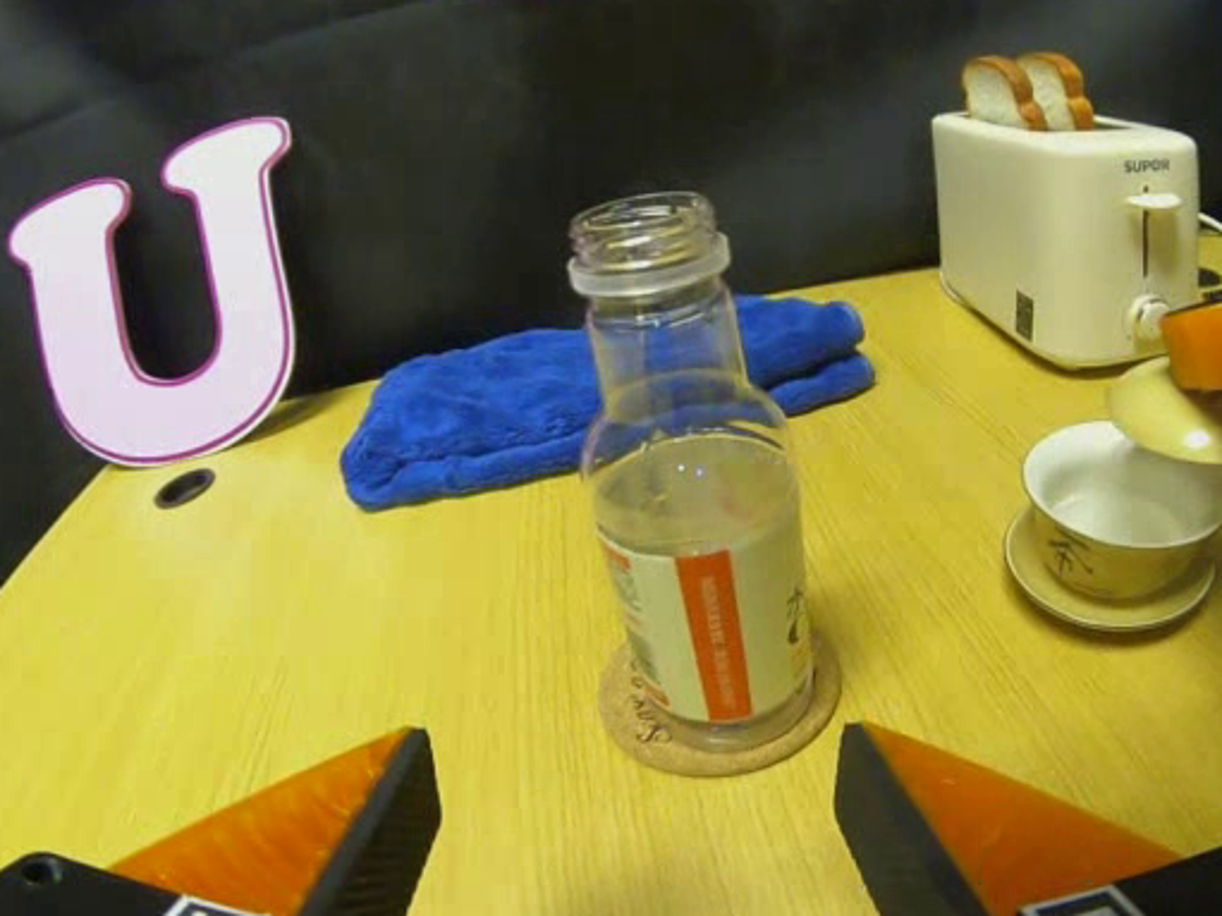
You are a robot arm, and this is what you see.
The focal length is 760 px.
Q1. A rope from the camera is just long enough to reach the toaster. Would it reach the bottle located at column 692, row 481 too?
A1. yes

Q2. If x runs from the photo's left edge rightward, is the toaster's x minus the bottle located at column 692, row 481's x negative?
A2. no

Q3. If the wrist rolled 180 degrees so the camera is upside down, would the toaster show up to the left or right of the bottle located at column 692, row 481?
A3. left

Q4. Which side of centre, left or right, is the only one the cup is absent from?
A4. left

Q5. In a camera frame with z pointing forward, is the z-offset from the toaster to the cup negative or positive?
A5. negative

